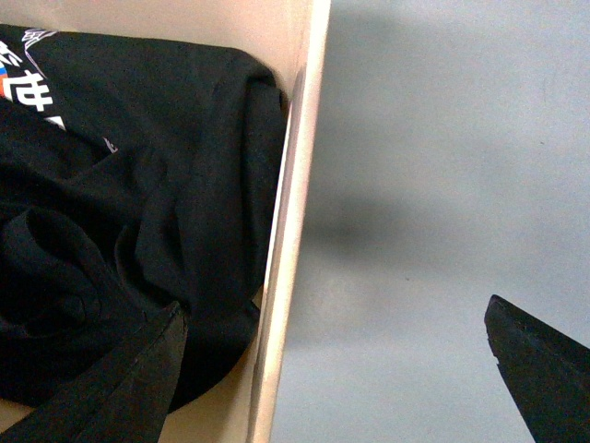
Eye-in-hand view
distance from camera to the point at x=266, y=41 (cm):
21.5
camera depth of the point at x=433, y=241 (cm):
30.5
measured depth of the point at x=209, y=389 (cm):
22.1
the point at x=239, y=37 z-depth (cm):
22.6
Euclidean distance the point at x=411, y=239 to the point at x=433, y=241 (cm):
1.9
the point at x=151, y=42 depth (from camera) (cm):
23.5
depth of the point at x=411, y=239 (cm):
30.4
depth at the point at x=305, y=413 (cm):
29.7
